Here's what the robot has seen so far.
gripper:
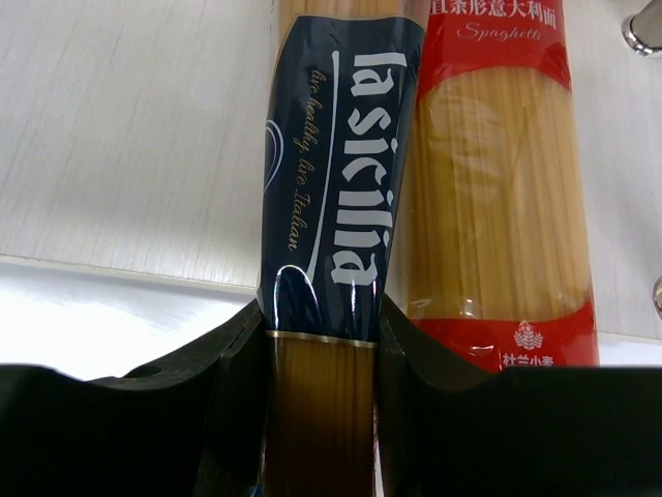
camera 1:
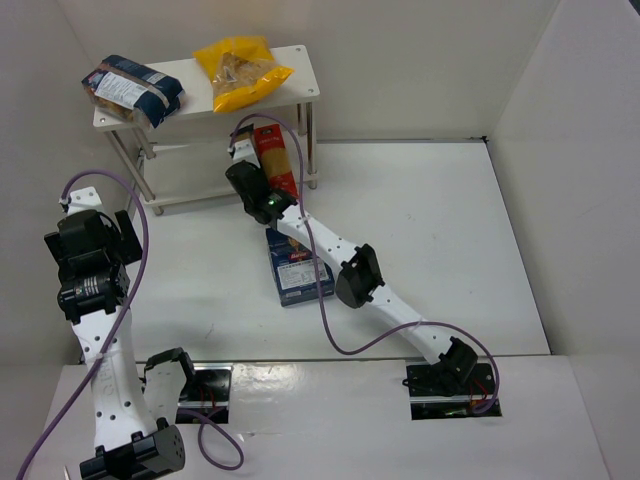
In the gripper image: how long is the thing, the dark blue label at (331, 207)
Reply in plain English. Probably 0.084 metres.
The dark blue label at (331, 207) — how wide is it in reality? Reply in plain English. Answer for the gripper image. About 0.037 metres, judging by the image.
